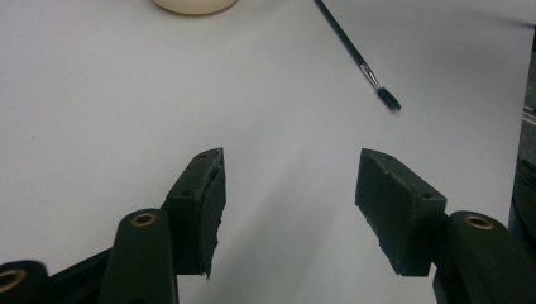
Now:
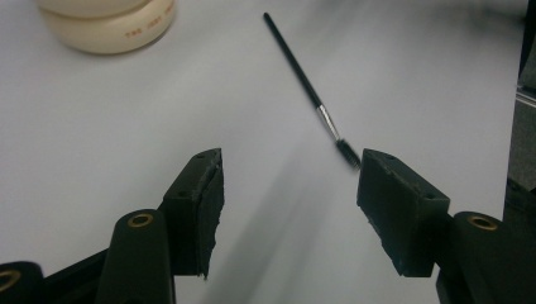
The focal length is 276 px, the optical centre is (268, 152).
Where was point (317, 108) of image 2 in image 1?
[360, 66]
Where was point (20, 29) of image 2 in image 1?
out of view
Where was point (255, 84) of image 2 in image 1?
[310, 46]
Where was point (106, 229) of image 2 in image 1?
[194, 135]
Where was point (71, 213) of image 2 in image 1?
[166, 121]
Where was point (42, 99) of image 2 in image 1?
[139, 43]
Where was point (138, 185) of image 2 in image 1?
[218, 107]
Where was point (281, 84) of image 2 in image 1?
[330, 48]
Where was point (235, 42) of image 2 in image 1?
[292, 16]
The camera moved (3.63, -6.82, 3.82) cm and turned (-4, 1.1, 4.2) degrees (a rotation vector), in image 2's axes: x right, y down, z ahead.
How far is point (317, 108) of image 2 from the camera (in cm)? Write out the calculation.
Same point in image 1: (360, 66)
Lens distortion: small
With the camera's turn undone = (360, 66) rotated by (4, -1.1, -4.2) degrees = (349, 38)
Parallax in y = 38 - 108 = -70 px
Pixels from centre = 38 - 152 = -114 px
Depth = (focal length × move down - pixels from centre × move ahead) / parallax = (276 × (-6.82) - (-114) × 3.82) / (-70) = (-1882.32 - (-435.48)) / (-70) = -1446.84 / (-70) = 20.7 cm
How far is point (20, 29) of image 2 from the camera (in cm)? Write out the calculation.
Same point in image 1: out of view, so can't triangulate
Depth by eye ≈ 22.9 cm
